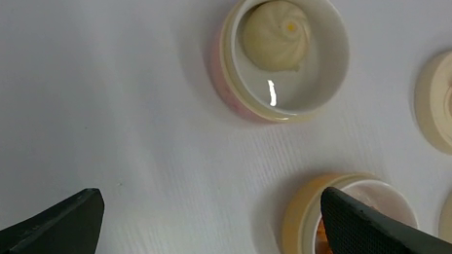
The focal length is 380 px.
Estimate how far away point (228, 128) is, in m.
0.345
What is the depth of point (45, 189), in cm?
30.4
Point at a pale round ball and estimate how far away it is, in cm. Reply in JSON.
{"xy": [274, 33], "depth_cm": 30.8}
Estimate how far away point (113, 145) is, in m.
0.318
